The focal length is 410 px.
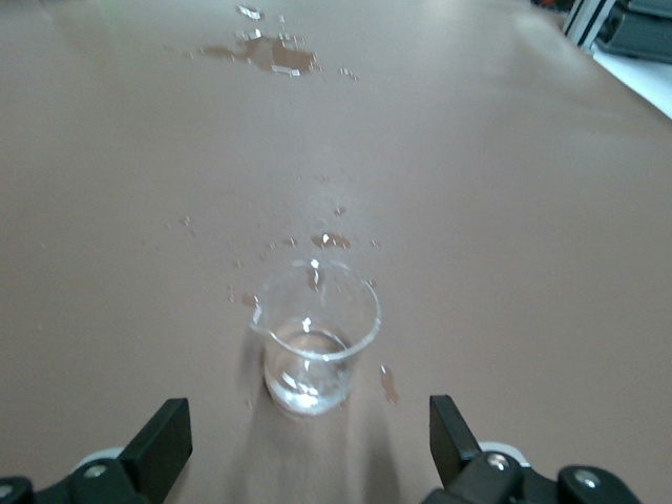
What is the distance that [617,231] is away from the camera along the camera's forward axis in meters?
0.340

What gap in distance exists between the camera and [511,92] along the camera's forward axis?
50.6cm

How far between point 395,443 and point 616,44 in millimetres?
835

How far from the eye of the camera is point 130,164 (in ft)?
1.027

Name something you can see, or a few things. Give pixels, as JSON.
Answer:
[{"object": "beaker", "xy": [313, 349]}]

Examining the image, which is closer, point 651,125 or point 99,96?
point 99,96

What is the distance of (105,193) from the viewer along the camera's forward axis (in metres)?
0.287

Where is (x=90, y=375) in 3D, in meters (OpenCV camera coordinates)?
(-0.123, 0.060, 0.200)

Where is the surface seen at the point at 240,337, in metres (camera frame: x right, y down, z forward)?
(-0.054, 0.047, 0.225)

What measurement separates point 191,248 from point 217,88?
22.6cm

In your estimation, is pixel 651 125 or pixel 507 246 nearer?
pixel 507 246

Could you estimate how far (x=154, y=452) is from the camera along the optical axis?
11.9 cm

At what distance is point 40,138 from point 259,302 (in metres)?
0.239

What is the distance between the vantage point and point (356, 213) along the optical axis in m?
0.309

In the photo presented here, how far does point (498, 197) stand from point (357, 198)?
0.125 metres

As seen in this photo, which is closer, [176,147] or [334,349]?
[334,349]

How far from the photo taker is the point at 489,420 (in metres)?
0.212

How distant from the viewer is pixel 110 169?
306mm
